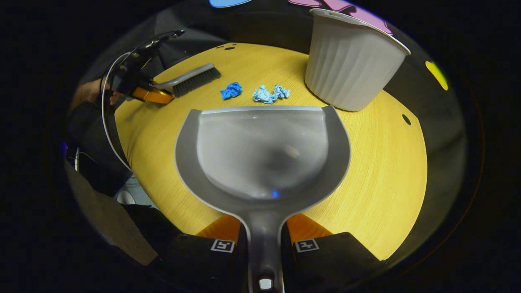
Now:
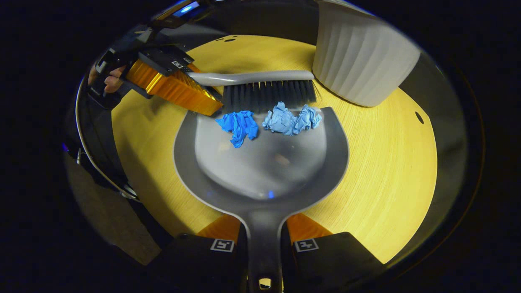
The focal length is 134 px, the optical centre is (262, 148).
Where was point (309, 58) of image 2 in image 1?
[302, 68]
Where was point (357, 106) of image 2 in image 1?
[343, 111]
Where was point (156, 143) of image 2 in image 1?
[162, 142]
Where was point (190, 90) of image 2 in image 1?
moved
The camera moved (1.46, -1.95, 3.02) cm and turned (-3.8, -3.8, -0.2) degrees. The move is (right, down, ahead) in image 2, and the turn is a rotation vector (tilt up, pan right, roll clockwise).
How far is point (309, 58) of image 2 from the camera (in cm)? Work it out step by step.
Match in image 1: (302, 68)
Lens distortion: too large to triangulate
Depth by eye ≈ 27.2 cm
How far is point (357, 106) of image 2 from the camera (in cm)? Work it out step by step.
Match in image 1: (343, 111)
Lens distortion: too large to triangulate
Depth by eye ≈ 19.4 cm
